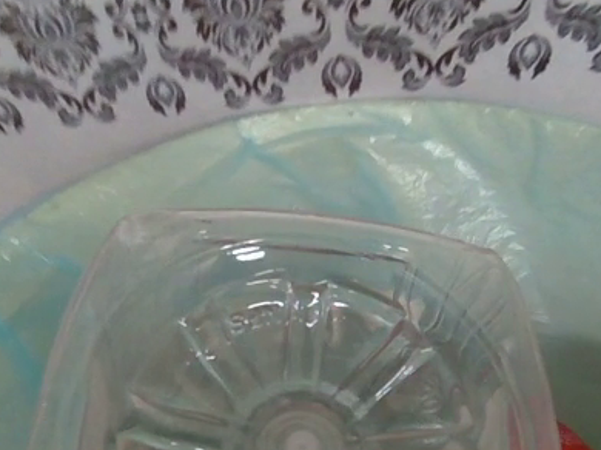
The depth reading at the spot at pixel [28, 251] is 18 cm.
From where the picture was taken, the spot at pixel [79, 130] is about 22 cm away.
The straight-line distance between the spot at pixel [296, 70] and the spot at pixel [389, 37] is 3 cm.
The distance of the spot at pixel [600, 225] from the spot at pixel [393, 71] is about 8 cm.
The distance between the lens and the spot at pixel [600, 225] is 19 cm.
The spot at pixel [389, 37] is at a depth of 20 cm.
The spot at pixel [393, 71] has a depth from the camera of 20 cm.
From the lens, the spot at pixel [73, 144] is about 22 cm away.
